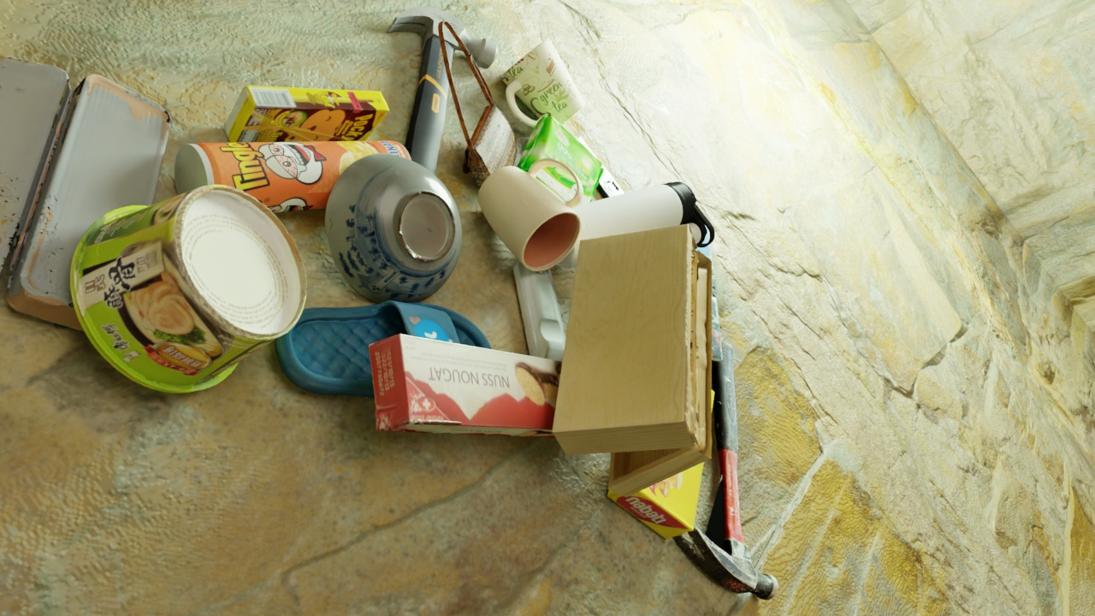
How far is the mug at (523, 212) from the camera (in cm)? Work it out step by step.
Edges: (488, 176), (567, 255)
Physical span across the line of sight ≈ 12.4 cm
Apparent span = √((567 - 488)² + (255 - 176)²) = 112 px
Focal length ≈ 780 px
Distance = focal length × physical span / apparent span = 780 × 12.4 / 112 = 86.4 cm
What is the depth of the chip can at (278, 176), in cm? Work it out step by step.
Edges: (174, 161), (409, 158)
Physical span across the line of sight ≈ 21.8 cm
Apparent span = √((409 - 174)² + (161 - 158)²) = 235 px
Distance = focal length × physical span / apparent span = 780 × 21.8 / 235 = 72.4 cm
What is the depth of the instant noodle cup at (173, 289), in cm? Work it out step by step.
Edges: (70, 289), (306, 289)
Physical span across the line of sight ≈ 17.2 cm
Apparent span = 306 - 70 = 236 px
Distance = focal length × physical span / apparent span = 780 × 17.2 / 236 = 56.8 cm
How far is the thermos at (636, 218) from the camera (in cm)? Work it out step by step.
Edges: (575, 210), (705, 215)
Physical span across the line of sight ≈ 16.1 cm
Apparent span = √((705 - 575)² + (215 - 210)²) = 130 px
Distance = focal length × physical span / apparent span = 780 × 16.1 / 130 = 96.6 cm
